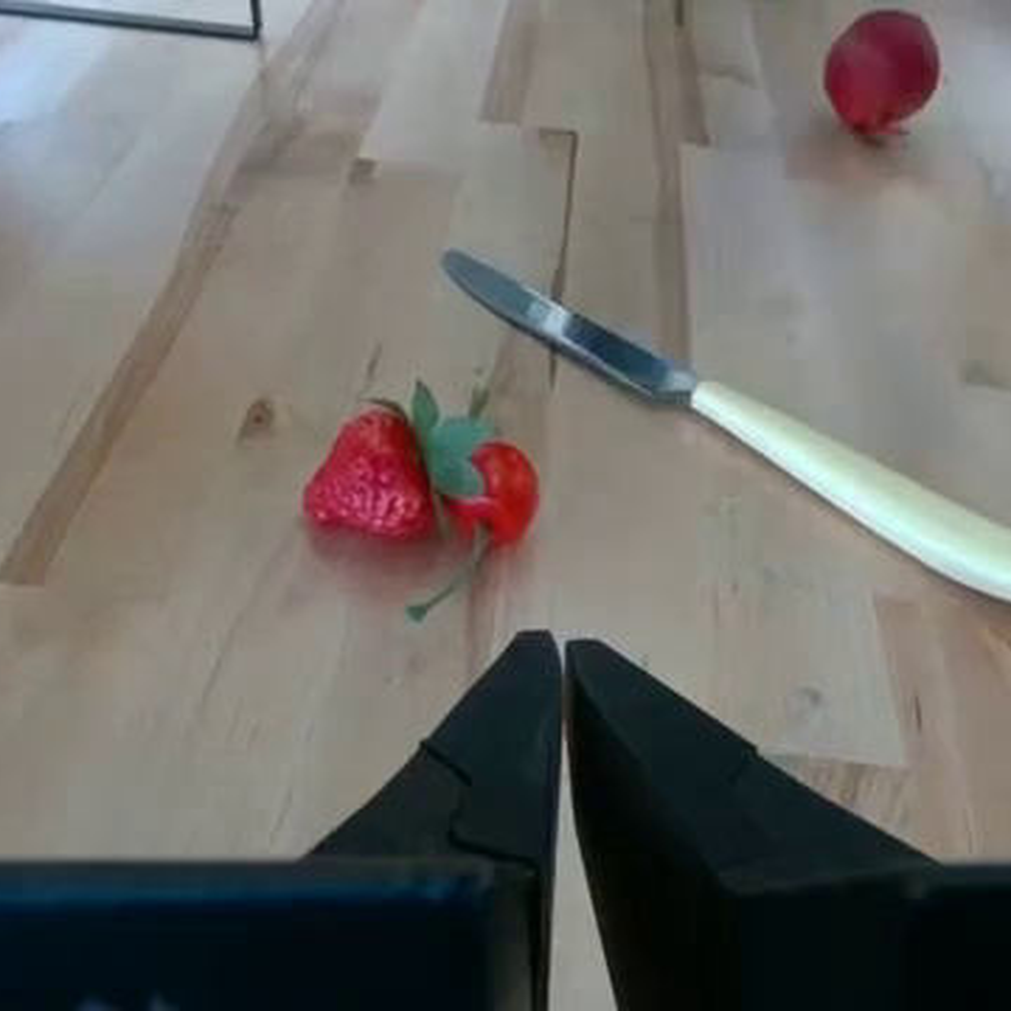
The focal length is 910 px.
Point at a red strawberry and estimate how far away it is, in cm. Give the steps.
Position in the image: (369, 492)
Edge pixels: (303, 489), (425, 468)
Apparent size = √((425 - 303)² + (489 - 468)²) = 124 px
Actual size ≈ 3.3 cm
Distance from the camera = focal length · actual size / apparent size = 910 · 3.3 / 124 = 24.2 cm
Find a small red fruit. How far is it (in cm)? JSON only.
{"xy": [880, 74], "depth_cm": 38.3}
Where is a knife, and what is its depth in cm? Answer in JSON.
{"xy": [987, 557], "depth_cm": 22.9}
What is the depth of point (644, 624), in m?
0.224
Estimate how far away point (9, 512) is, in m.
0.234
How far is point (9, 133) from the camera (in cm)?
36.1
